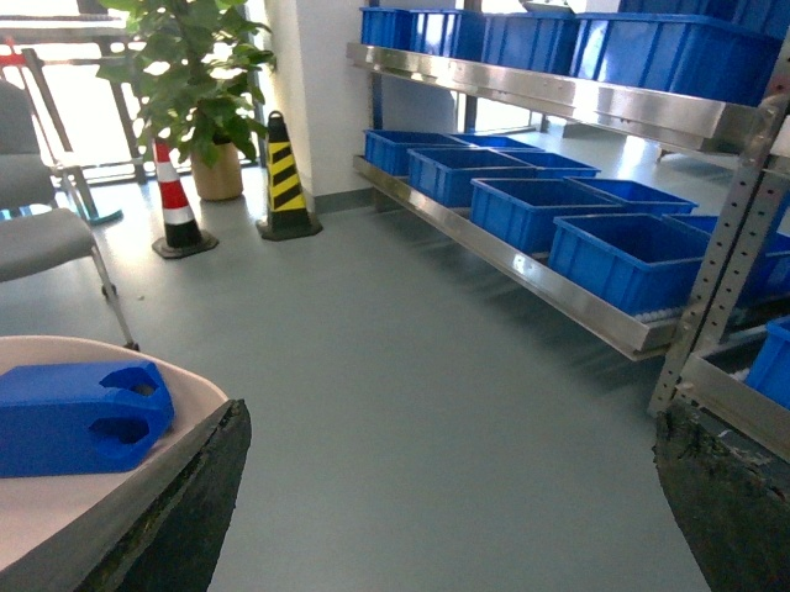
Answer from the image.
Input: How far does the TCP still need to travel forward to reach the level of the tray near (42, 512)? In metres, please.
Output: 0.075
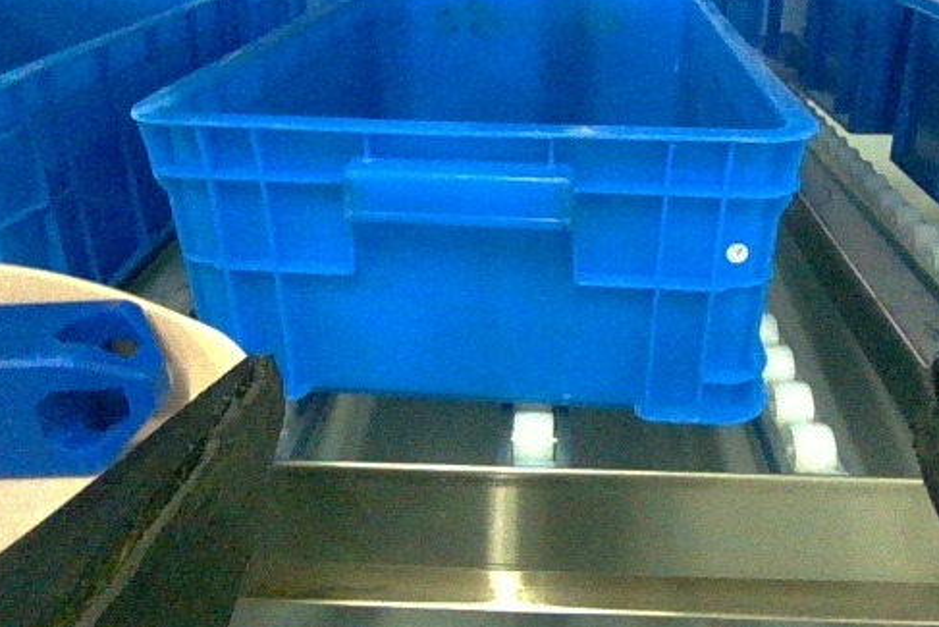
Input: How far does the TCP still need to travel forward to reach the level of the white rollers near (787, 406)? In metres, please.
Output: 0.241
